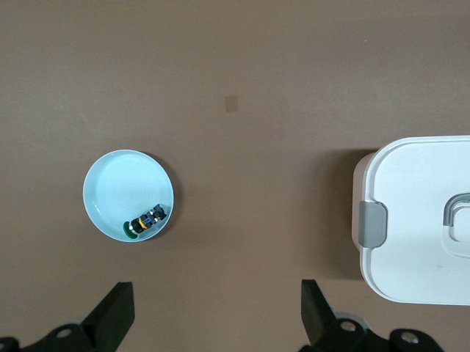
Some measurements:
how far left-right is the white box at (418, 221) relative to the hand
[cm] Answer: 25.7 cm to the right
What left-right shift would put the TCP in line with the small black switch at (147, 221) in cm? Answer: 16.0 cm to the left
How far in front of the tool tip does the white box at (418, 221) sit along the approach axis, ignoring sideways offset in cm? Answer: 22.0 cm
